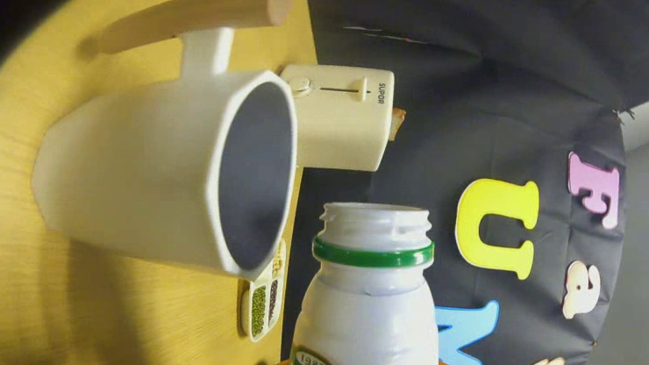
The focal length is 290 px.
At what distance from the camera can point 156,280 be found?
18.3cm

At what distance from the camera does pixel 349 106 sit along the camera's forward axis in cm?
37.1

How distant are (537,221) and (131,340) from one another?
1017 millimetres

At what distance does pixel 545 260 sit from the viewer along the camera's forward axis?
692mm

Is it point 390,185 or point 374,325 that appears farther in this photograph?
point 390,185

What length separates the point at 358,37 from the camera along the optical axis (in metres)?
0.967

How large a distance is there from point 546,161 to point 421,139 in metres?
0.506

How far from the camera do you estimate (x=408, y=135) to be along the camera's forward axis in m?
0.809

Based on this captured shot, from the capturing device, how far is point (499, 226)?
728mm

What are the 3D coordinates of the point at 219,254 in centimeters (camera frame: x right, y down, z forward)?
(-2.6, 1.9, 6.5)

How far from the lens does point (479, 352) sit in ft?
1.961

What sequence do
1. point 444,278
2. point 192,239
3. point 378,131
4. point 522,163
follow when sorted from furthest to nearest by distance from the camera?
point 522,163
point 444,278
point 378,131
point 192,239

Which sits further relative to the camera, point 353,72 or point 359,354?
point 353,72

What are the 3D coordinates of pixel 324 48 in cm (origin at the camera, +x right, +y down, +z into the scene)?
(-1.8, -56.1, 93.4)

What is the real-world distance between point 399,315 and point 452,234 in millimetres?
728

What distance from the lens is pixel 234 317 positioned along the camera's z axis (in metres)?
0.310

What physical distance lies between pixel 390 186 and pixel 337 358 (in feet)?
2.320

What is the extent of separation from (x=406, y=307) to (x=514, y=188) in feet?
2.946

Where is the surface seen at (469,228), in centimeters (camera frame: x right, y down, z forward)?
(40.7, 13.4, 72.6)

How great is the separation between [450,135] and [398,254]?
84.3 cm

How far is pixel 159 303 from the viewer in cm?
18.0

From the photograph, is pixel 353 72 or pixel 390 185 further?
pixel 390 185

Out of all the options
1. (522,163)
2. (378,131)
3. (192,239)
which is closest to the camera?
(192,239)
